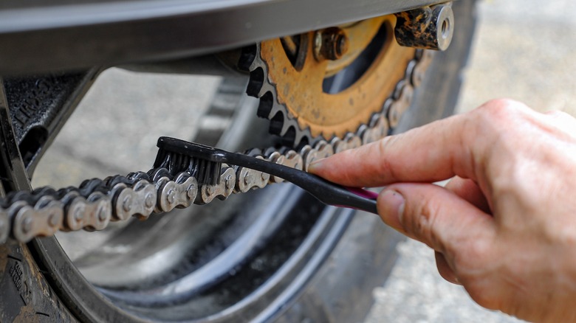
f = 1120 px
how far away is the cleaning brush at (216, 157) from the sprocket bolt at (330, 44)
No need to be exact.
5 in

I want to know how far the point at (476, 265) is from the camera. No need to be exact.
24 in

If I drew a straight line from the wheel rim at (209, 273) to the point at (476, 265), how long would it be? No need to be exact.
17 in

